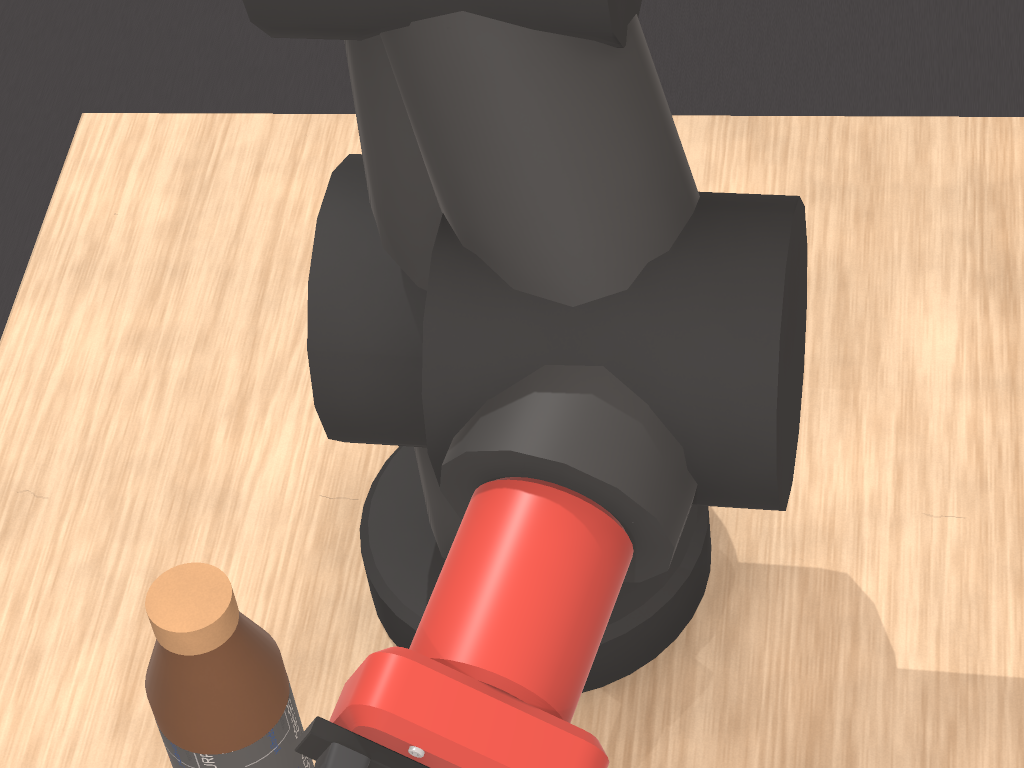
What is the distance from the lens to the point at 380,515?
100.1 cm

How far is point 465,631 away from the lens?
0.77 m

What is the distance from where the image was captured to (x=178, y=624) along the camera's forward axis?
83.4cm

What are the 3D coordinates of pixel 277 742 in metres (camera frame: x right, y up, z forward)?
(-0.083, -0.128, 0.879)

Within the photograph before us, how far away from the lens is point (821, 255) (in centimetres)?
112.3

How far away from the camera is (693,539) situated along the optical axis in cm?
97.6

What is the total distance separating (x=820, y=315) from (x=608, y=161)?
0.33 meters

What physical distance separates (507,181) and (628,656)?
0.25m

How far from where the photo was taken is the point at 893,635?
3.205 feet

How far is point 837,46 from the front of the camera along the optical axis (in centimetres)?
214.5

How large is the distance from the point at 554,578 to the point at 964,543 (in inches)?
11.14

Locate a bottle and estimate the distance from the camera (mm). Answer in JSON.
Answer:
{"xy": [217, 677], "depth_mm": 849}

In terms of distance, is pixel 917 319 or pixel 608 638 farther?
pixel 917 319

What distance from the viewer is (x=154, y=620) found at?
0.84 metres

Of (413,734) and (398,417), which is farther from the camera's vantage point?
(398,417)

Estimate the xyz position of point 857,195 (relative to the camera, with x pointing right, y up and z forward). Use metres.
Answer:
(0.160, 0.088, 1.147)

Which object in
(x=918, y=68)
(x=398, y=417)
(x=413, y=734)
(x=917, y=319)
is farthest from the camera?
(x=918, y=68)

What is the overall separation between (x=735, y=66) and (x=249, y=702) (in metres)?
1.37
